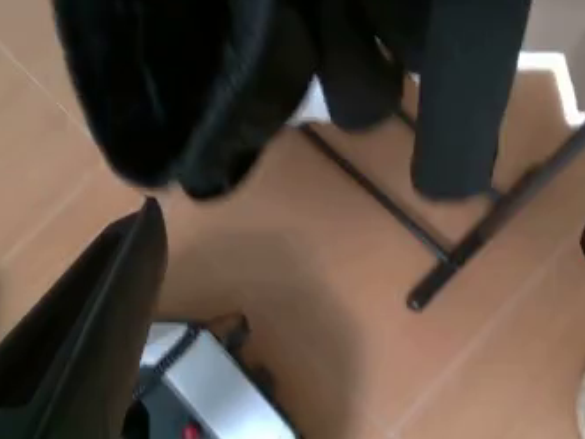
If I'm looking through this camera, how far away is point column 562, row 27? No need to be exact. 109 centimetres
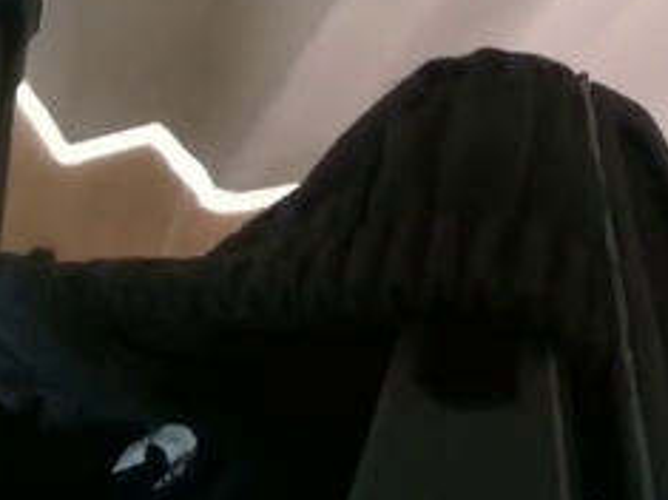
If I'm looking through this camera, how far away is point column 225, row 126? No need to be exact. 117 centimetres
